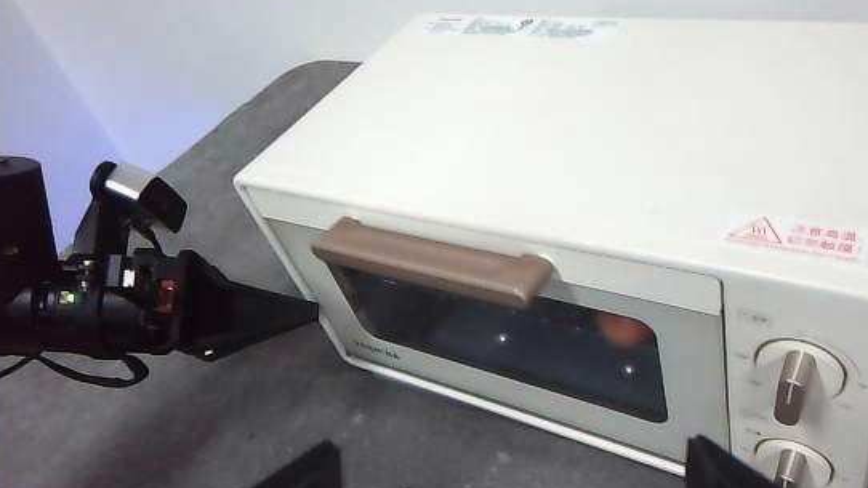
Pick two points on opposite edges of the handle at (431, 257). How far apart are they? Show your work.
Real size ≈ 2.3 cm
Edges: (426, 285), (435, 241)
Apparent size = √((435 - 426)² + (285 - 241)²) = 45 px
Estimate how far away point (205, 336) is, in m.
0.457
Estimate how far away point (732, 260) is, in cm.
29.3
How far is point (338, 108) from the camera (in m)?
0.458
